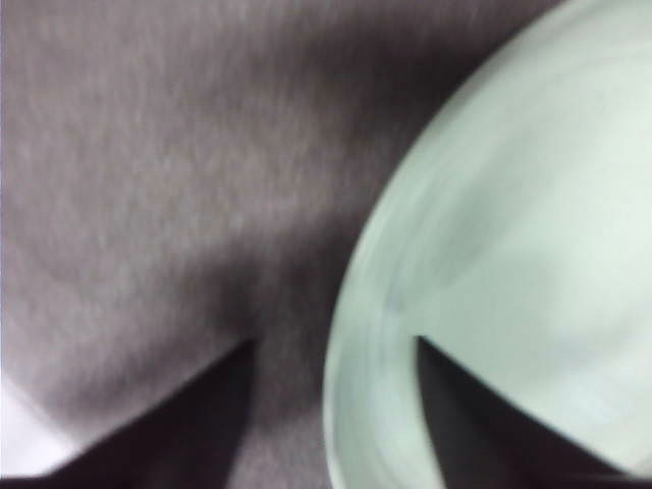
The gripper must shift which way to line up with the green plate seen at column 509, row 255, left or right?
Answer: right
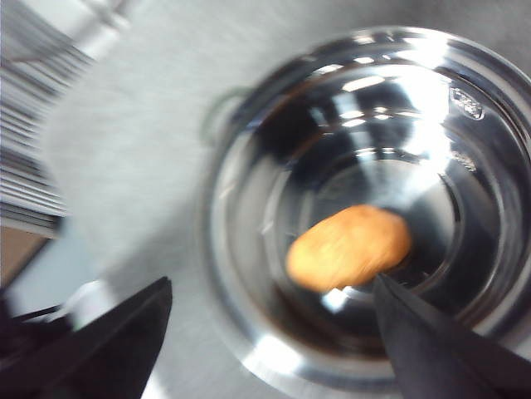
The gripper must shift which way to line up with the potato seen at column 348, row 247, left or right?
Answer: right
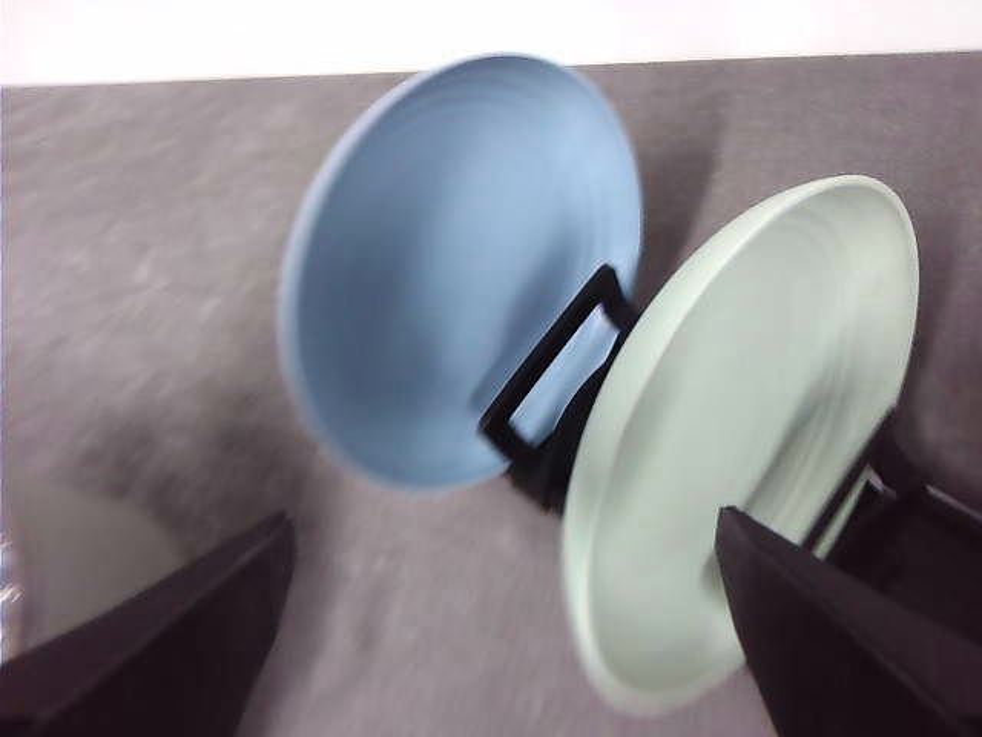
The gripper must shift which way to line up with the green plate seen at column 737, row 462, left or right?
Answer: right
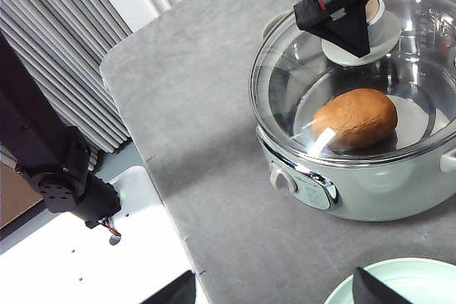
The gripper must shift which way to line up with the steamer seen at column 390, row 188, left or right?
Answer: right
